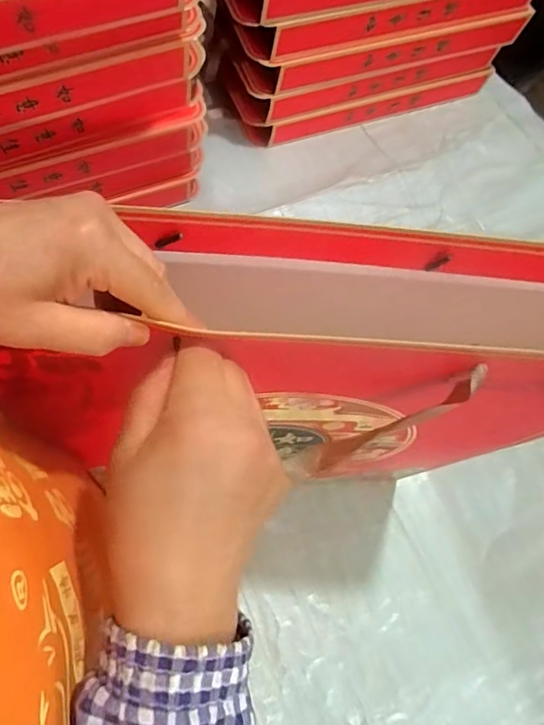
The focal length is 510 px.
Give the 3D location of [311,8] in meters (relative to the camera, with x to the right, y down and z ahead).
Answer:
(0.045, -0.480, 0.619)

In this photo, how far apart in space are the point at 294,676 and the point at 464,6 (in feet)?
2.95

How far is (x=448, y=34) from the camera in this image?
0.75 meters

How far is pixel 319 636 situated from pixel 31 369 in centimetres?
50.8

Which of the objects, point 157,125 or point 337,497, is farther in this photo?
point 337,497

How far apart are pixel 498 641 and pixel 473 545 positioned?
9.5 cm

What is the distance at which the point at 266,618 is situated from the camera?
660mm

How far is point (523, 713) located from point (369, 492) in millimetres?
255

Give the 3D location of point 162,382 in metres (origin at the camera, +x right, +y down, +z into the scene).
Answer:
(-0.059, 0.006, 0.251)

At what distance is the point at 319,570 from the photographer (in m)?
0.69

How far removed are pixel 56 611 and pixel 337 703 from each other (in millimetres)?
489

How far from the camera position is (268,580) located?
26.52 inches

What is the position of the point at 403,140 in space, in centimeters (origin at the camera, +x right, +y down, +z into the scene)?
(21.1, -39.6, 86.8)

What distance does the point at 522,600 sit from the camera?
2.305 feet

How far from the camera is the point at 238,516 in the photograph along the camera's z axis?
243 mm

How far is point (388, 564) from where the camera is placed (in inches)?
27.49

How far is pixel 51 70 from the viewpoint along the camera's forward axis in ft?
1.50

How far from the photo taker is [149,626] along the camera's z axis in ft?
0.73

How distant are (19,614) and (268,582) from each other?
19.12 inches
